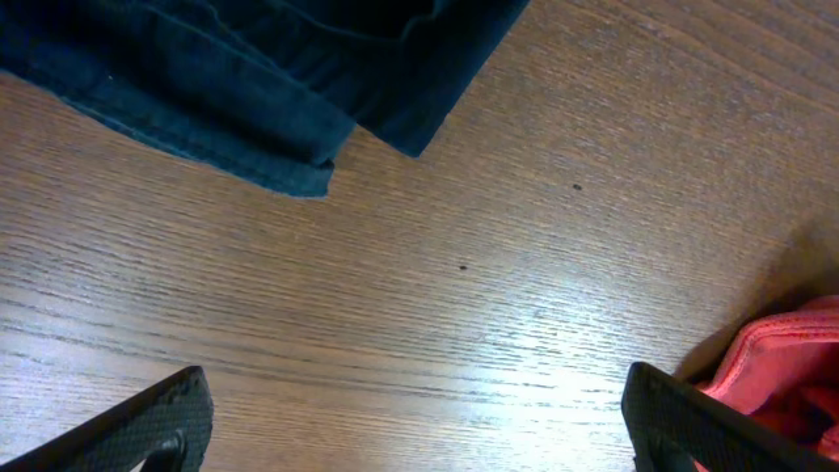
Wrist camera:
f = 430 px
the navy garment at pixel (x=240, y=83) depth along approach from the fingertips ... 3.5 centimetres
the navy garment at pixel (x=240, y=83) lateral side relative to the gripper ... left
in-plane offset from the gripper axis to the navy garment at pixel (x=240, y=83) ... 4.2 centimetres left, then 6.1 centimetres up
